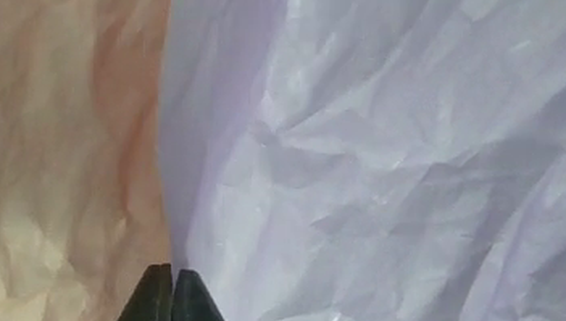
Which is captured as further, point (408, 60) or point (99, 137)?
point (408, 60)

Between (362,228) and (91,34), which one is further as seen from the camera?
(362,228)

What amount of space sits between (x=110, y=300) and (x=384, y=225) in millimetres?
68

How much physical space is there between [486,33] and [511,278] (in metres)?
0.066

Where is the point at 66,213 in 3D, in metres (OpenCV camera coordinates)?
(-0.046, 0.011, 0.143)

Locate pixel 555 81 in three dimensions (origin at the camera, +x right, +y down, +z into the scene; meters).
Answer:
(0.064, -0.018, 0.175)

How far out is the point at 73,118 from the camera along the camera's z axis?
13.7 cm

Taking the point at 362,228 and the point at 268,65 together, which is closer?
the point at 268,65

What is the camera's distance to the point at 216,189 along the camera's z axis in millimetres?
151

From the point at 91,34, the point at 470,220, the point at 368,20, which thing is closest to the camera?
the point at 91,34

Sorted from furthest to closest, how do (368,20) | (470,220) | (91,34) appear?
(470,220)
(368,20)
(91,34)

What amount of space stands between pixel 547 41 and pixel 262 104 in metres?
0.071

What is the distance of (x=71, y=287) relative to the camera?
0.487 ft

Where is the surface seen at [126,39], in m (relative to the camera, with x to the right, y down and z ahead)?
(-0.031, -0.024, 0.136)

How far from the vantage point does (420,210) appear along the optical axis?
0.173 meters

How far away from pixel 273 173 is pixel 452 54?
0.049 m

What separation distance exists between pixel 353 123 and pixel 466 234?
0.150ft

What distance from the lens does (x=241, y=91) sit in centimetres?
14.6

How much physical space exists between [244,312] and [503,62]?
84 mm

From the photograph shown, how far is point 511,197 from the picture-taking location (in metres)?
0.181

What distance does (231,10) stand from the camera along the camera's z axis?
139 millimetres

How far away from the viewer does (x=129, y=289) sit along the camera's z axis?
0.152 m

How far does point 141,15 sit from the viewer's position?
135mm
